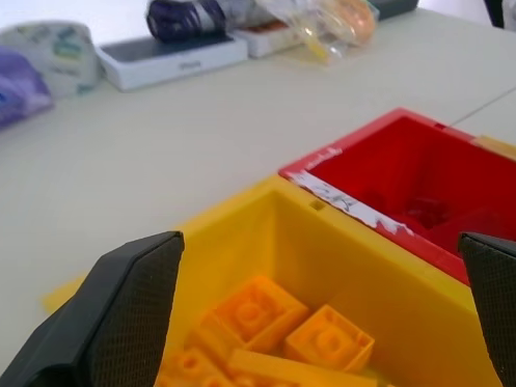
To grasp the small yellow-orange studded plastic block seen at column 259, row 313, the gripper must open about 36 millimetres.
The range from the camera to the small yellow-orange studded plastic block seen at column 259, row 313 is 214 millimetres.
